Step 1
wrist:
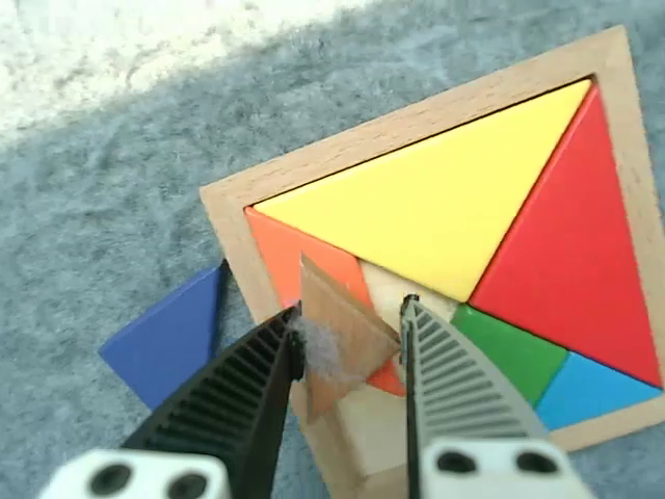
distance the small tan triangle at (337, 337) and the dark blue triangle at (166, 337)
5.5 cm
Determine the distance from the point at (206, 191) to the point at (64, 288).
5.7 cm
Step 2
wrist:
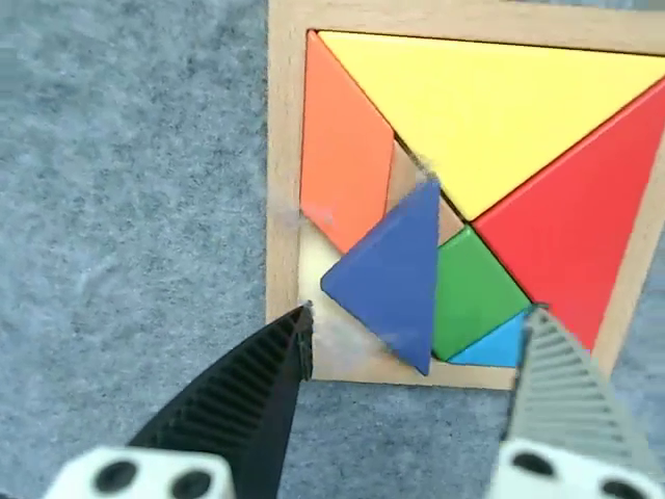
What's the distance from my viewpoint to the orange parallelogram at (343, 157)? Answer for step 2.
13.4 cm
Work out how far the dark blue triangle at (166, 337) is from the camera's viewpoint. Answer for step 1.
14.0 cm
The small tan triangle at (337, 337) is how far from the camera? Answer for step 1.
11.8 cm
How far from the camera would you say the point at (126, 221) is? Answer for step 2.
14.8 cm
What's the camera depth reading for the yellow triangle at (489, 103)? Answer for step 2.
12.9 cm
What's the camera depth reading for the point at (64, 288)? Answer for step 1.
14.5 cm
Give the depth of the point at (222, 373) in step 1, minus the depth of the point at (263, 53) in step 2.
-3.0 cm
